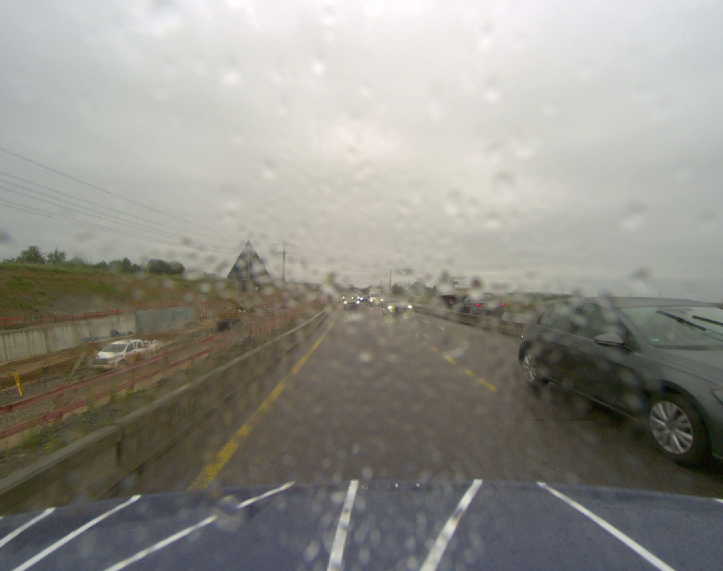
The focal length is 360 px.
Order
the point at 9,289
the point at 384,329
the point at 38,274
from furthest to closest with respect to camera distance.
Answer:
the point at 38,274 > the point at 9,289 > the point at 384,329

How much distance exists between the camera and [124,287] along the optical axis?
55.4 m

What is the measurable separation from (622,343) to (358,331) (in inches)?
459

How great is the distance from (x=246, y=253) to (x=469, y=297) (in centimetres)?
2977

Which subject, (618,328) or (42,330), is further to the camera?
(42,330)

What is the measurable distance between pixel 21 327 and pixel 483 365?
40.6 metres

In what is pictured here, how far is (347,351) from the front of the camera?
35.4 feet

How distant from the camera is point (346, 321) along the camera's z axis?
22126 millimetres

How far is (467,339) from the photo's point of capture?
1311cm

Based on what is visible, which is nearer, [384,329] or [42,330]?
[384,329]

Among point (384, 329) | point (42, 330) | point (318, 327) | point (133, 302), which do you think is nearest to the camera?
point (384, 329)

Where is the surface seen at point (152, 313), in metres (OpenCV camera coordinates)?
(-29.93, 3.97, 51.84)

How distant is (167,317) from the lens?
55.6 meters

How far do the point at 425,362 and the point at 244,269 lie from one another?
540 centimetres

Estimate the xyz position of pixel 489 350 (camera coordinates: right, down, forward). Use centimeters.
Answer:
(375, 190, 1060)

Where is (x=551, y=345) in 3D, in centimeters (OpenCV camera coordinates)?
(252, 79, 482)

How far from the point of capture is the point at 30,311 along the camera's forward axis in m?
35.9

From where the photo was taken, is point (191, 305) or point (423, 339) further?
point (191, 305)

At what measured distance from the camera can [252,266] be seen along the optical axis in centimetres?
999

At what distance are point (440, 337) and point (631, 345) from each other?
8235 mm

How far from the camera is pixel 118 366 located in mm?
22800

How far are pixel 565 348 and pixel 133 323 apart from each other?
53.7 meters

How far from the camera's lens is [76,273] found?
1950 inches
